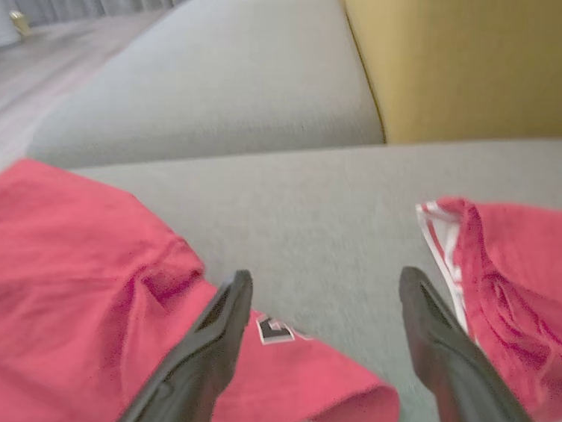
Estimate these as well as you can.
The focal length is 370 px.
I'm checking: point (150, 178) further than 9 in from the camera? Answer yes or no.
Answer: Yes
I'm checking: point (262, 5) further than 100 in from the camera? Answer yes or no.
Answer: No
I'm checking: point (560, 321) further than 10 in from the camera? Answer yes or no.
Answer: No
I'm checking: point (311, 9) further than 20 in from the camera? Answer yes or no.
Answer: Yes
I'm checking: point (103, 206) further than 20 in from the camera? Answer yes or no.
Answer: No
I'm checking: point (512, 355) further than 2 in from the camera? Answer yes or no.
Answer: Yes
